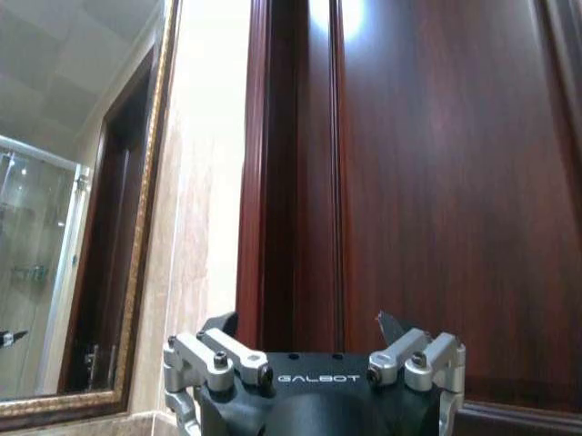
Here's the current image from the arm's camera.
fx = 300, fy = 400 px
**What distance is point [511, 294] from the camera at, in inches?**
16.6 inches

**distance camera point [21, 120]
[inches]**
84.7 inches

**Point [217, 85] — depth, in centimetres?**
96.1 centimetres

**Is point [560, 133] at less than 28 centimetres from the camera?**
no

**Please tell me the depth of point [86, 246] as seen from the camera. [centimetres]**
166.1 centimetres

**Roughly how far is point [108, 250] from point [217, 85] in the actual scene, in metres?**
1.200 metres

